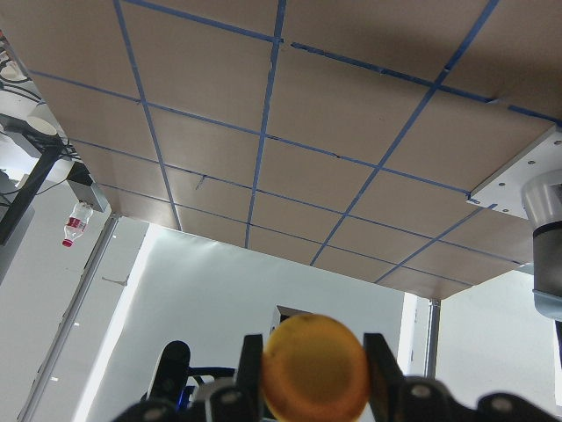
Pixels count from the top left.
the spot at (277, 216) camera depth: 113.1 cm
distance camera to the spot at (367, 259): 126.1 cm
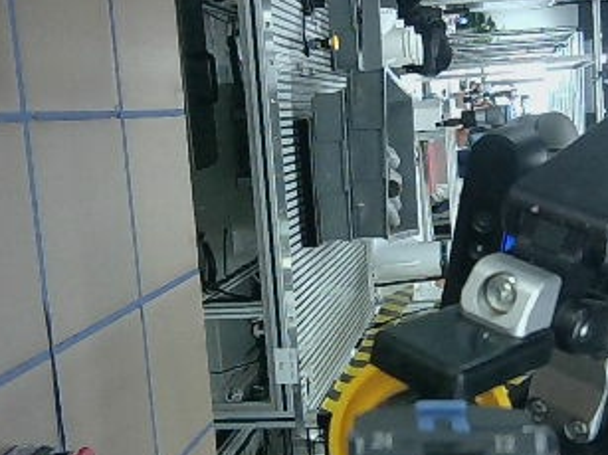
the spot at (531, 153) camera depth: 31.8 cm
distance camera to the spot at (78, 44): 105.0 cm
